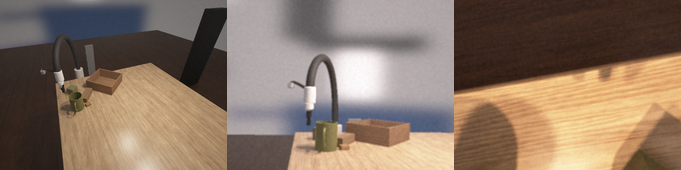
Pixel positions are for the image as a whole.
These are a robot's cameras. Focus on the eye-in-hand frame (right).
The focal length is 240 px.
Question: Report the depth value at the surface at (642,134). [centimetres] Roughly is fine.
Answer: Roughly 24cm

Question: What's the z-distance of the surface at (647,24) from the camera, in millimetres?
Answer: Roughly 963mm

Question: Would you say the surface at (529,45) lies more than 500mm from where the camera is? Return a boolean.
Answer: True

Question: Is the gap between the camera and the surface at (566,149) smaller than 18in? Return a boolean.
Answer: True

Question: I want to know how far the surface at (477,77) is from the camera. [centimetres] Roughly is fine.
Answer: Roughly 107cm

